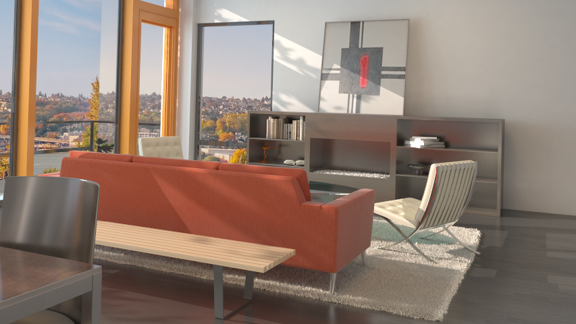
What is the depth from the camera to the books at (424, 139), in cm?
777.6
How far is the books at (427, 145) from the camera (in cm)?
777.5
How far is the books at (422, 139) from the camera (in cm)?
777.6
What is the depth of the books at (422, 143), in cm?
777.5
